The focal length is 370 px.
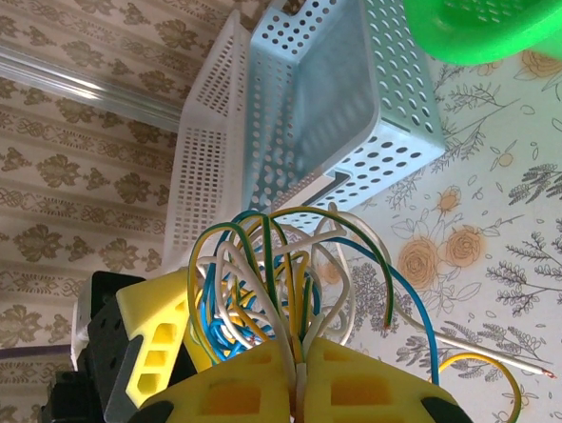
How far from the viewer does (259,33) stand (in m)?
0.502

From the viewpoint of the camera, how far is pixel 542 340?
7.85 inches

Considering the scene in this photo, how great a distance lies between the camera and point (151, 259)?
0.751 metres

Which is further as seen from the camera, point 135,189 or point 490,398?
point 135,189

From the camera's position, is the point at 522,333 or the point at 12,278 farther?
the point at 12,278

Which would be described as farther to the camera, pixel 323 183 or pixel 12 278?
pixel 12 278

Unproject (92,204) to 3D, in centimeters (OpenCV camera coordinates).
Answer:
(-36.4, -1.4, 72.5)

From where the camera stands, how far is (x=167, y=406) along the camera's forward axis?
6.3 cm

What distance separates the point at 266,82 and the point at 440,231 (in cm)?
32.1

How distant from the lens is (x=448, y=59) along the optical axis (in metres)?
0.181

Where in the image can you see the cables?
(270, 275)

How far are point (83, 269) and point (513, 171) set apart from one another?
0.695 m

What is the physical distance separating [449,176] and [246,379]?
25.4cm

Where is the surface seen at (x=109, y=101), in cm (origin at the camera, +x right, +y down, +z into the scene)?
(-35.3, -22.7, 77.6)

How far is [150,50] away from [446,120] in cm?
58.1

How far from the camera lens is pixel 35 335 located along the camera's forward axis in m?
0.621

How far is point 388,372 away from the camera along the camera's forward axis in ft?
0.234

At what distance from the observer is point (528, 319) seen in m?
0.208
